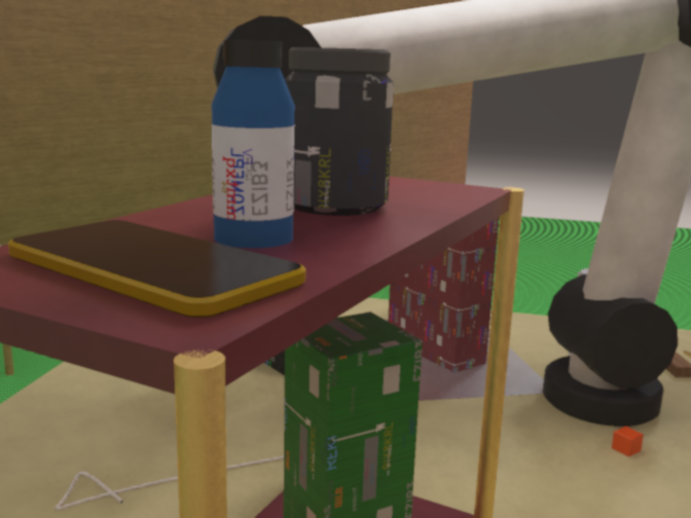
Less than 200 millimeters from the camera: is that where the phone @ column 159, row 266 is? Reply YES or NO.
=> NO
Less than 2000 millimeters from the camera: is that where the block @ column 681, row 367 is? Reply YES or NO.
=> YES
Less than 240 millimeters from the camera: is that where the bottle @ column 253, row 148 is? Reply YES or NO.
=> NO
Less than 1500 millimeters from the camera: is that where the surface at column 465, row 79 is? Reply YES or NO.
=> YES
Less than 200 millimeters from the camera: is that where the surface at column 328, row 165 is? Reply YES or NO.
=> NO
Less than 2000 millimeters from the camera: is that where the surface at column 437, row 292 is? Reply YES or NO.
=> YES
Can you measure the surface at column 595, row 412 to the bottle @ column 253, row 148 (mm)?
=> Approximately 649 millimeters
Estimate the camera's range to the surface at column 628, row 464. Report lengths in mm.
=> Approximately 794 millimeters
